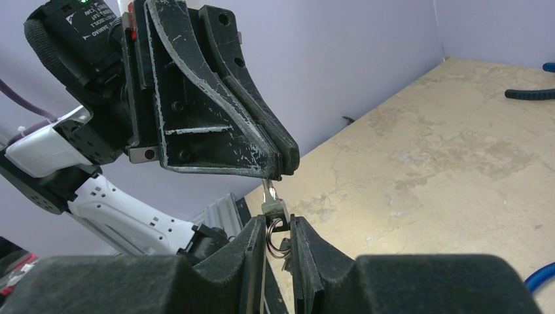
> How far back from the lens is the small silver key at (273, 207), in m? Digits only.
0.140
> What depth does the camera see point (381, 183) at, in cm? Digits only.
57.6
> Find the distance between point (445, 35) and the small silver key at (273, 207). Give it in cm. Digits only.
86.7
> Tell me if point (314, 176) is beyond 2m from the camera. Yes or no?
no
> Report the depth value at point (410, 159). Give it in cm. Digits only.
58.4
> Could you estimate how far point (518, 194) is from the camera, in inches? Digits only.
16.8
